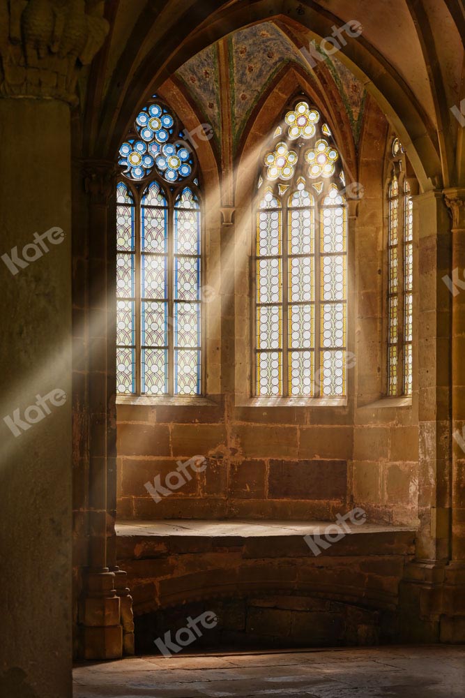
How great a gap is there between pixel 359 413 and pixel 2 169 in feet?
31.7

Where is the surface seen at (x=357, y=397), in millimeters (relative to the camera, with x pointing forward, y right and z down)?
(14820, 1649, 637)

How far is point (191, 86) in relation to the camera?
15484mm

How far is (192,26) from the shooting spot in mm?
11852

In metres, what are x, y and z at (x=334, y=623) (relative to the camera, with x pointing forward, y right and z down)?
(13.24, 1.20, 3.22)

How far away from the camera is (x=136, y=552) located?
39.4ft

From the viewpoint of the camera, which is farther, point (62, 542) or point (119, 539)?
point (119, 539)

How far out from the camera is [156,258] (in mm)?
15539

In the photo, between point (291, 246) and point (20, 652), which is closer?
point (20, 652)

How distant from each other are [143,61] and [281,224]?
4.60 meters

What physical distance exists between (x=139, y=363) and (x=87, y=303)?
397cm

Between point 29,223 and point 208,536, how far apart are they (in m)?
7.32

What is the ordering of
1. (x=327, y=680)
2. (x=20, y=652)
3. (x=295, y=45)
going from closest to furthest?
(x=20, y=652)
(x=327, y=680)
(x=295, y=45)

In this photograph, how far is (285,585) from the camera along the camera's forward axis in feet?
42.4

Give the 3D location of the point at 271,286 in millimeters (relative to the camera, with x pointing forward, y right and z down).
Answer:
(15695, 543, -869)

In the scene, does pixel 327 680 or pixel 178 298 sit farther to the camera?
pixel 178 298

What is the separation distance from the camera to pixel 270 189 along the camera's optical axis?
15844 mm

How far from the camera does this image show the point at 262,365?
15.6 meters

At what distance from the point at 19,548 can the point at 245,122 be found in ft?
36.3

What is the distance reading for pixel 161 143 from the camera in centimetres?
1570

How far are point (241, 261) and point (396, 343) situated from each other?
254 cm

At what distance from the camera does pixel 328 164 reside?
51.1 feet

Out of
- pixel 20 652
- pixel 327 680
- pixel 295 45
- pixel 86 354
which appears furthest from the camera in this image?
pixel 295 45
